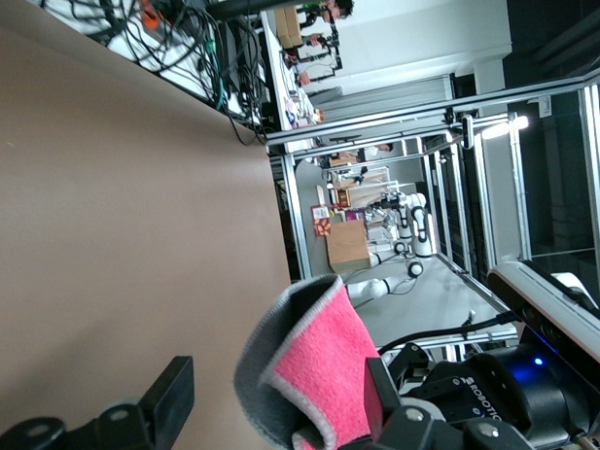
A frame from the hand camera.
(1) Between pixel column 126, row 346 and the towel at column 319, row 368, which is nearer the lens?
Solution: Should be the towel at column 319, row 368.
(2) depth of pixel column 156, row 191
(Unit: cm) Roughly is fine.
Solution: I'd estimate 61 cm.
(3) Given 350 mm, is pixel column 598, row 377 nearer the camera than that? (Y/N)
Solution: Y
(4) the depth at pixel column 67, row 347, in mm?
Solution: 384 mm from the camera.
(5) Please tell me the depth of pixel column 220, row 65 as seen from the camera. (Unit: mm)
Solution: Somewhere near 983 mm.
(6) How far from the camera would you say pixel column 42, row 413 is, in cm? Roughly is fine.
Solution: 34 cm from the camera.
